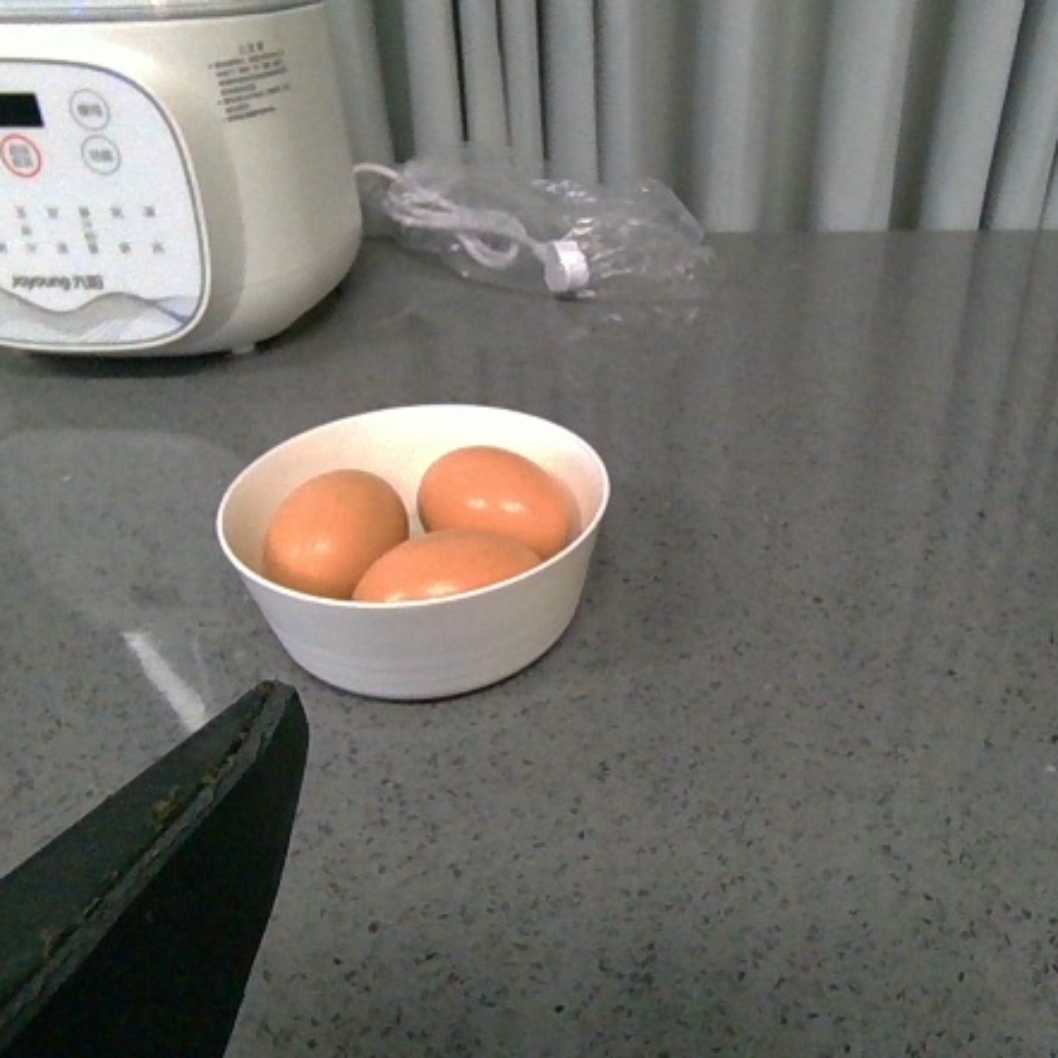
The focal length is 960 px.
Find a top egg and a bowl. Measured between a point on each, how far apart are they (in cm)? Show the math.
Top egg: pixel (477, 489), depth ≈ 30.2 cm
Bowl: pixel (434, 649), depth ≈ 25.4 cm
Offset in the image plane ≈ 4.3 cm
Depth offset = 30.2 − 25.4 = 4.8 cm
Distance = √(offset in the image plane² + depth offset²) = √(4.3² + 4.8²) = 6.4 cm
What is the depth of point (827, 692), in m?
0.277
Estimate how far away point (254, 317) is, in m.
0.477
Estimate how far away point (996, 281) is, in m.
0.602
